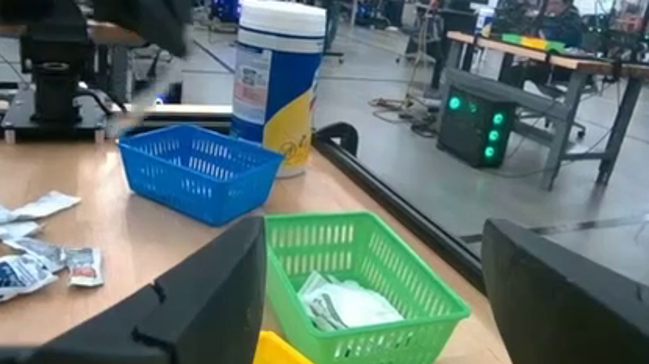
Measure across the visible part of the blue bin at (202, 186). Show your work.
True size ≈ 17.9 cm
Opposite edges: (119, 141), (267, 197)
Size in the image = √((267 − 119)² + (197 − 141)²) = 158 px
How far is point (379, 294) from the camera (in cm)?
43.3
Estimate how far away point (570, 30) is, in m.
3.27
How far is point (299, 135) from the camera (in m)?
0.66
